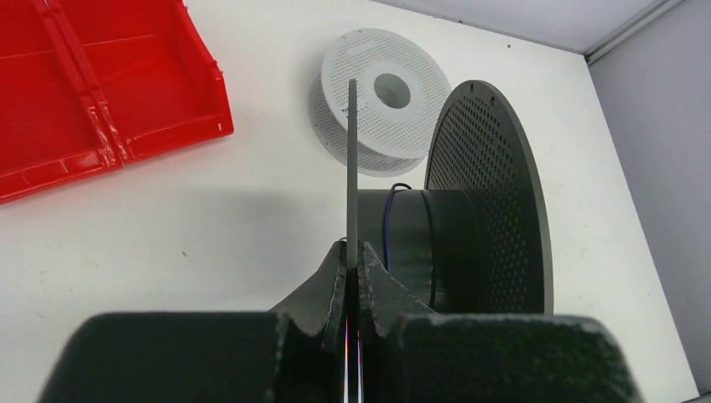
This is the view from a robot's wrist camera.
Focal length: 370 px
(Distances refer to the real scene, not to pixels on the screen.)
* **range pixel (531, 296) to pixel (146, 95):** 463mm
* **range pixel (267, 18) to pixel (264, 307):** 412mm
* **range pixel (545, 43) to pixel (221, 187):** 760mm
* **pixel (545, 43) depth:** 797mm
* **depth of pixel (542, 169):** 648mm
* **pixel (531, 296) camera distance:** 140mm
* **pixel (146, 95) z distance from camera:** 429mm
